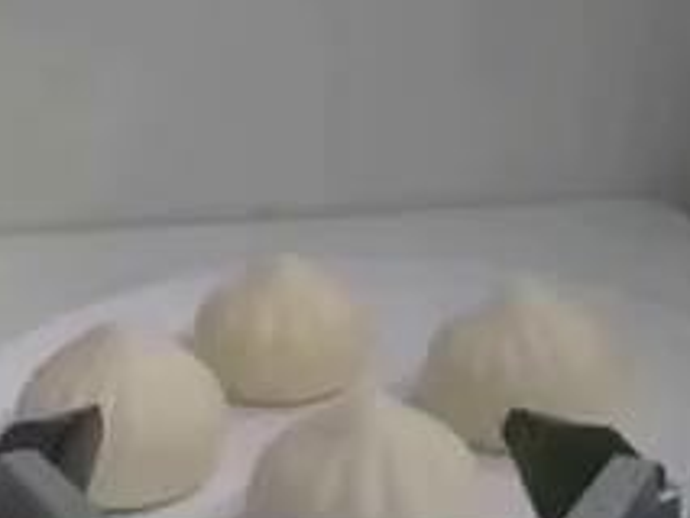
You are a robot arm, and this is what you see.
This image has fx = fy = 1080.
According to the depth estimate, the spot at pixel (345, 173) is 74.1 cm from the camera.
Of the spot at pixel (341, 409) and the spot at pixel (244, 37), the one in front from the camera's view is the spot at pixel (341, 409).
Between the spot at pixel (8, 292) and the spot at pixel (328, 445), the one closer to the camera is the spot at pixel (328, 445).
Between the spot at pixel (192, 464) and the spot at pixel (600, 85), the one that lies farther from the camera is the spot at pixel (600, 85).
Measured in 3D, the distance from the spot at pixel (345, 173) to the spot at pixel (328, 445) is 42.9 cm.
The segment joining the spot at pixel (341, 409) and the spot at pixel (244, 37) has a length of 40.9 cm.
